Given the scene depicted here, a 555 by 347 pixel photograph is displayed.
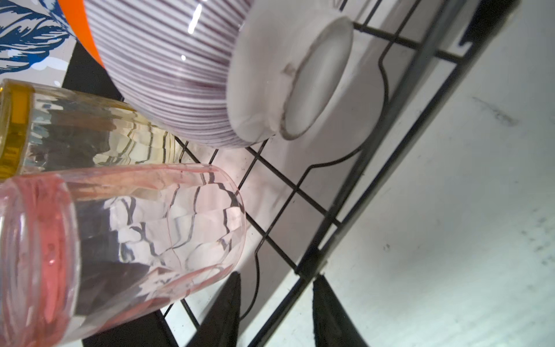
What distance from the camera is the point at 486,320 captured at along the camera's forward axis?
9.1cm

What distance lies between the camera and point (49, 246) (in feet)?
0.21

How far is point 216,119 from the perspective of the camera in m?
0.07

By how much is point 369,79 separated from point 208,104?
0.346ft

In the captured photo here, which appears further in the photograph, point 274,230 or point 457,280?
point 274,230

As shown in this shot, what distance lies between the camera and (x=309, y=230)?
135mm

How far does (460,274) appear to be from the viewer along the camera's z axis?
96 millimetres

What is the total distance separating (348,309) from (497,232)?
8.5 cm

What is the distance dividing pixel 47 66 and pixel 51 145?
26.0 centimetres

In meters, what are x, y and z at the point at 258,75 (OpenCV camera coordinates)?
(-0.006, -0.029, 0.064)

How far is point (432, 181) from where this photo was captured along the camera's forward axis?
0.344 ft

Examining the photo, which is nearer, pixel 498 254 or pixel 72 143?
pixel 498 254

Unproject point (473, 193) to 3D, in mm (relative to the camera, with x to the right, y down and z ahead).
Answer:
(98, 11, 97)

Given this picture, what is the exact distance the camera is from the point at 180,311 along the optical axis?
0.629ft

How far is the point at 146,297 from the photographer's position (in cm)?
9.1

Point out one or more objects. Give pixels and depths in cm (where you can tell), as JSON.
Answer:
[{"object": "striped white bowl", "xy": [180, 75], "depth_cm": 6.1}, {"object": "pink tumbler", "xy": [135, 240]}]

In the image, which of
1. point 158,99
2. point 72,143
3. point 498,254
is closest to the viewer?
point 158,99

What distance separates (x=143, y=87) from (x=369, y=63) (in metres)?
0.13
